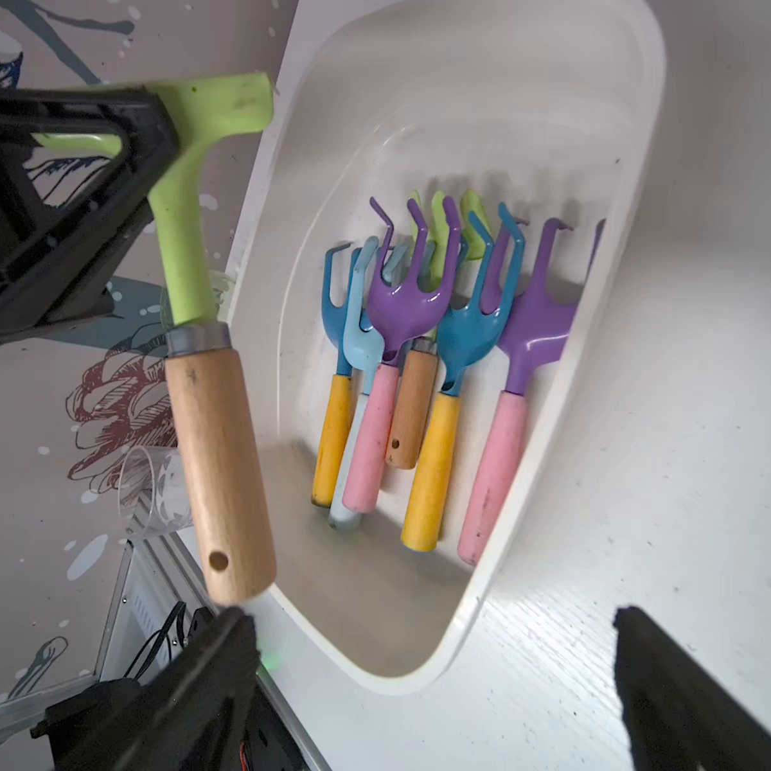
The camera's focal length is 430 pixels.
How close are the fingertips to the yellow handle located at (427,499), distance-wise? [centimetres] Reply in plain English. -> From the fingertips, the distance to the yellow handle located at (427,499) comes to 19.1 centimetres.
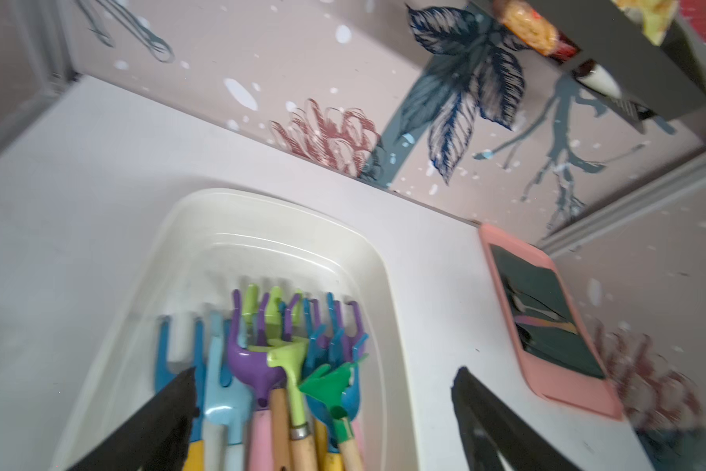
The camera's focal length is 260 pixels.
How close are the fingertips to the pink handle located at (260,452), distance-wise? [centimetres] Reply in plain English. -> From the fingertips, the distance to the pink handle located at (260,452) comes to 20.5 centimetres.
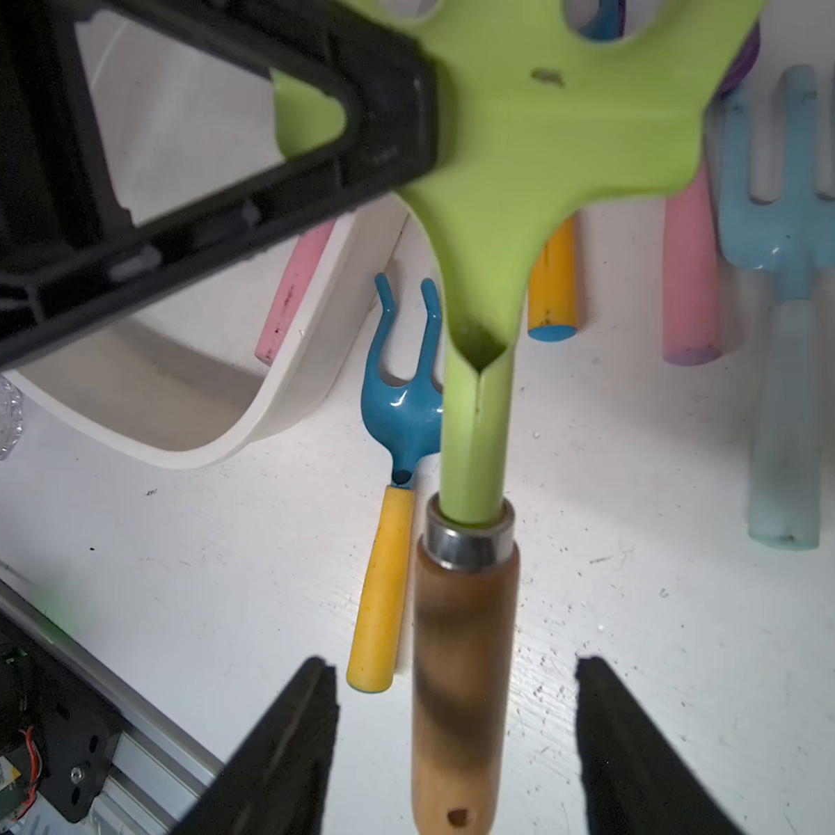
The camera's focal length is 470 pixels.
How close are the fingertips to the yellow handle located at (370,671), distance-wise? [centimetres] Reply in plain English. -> From the fingertips, the distance to the yellow handle located at (370,671) comes to 17.2 centimetres.
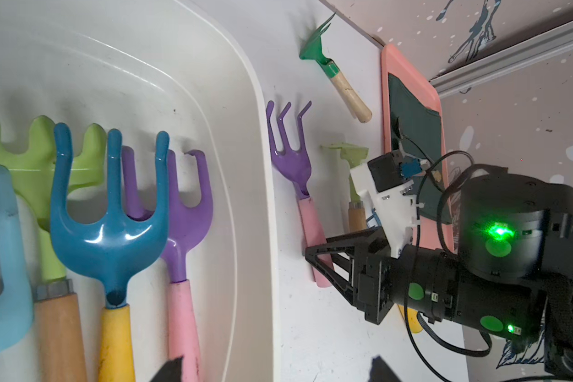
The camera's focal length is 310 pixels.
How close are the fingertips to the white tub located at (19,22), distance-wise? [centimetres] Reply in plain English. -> From the fingertips, the distance to the white tub located at (19,22) comes to 26.2 centimetres.
